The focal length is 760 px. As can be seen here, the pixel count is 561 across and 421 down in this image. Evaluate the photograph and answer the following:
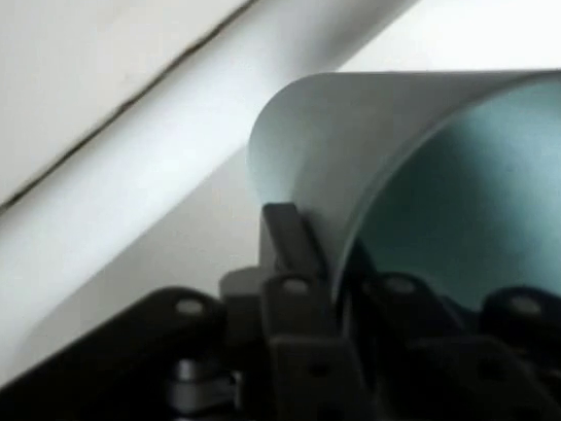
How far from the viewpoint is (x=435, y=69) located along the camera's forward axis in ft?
1.128

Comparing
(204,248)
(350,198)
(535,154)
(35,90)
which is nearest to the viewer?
(350,198)

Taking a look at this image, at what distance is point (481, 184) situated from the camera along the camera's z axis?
222 mm

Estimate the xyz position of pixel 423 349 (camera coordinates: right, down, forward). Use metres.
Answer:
(0.019, 0.019, 0.109)

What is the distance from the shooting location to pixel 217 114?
31.7cm

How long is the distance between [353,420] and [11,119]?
0.244 m

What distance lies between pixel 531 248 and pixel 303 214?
7.1cm

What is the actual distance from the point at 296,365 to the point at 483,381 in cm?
2.3

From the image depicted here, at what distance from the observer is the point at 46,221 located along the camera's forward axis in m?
0.302

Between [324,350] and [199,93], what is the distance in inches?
8.73

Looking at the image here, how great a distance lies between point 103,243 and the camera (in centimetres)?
31.1

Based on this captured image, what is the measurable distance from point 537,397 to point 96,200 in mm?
235

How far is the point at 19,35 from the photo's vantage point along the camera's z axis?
11.53 inches

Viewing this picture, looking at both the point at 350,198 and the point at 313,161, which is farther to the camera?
the point at 313,161

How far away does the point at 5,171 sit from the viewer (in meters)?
0.299

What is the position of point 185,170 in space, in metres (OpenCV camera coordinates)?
(-0.040, -0.017, 0.317)

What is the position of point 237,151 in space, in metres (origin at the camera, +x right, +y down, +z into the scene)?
(-0.019, -0.025, 0.324)

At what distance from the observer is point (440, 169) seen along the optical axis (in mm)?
235

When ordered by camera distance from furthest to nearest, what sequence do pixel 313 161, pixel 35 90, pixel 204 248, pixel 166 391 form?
pixel 204 248 → pixel 35 90 → pixel 313 161 → pixel 166 391

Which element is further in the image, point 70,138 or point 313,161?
point 70,138

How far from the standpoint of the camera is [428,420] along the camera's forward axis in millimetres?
107

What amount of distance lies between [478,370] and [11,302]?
0.243m

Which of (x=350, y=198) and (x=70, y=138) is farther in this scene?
(x=70, y=138)
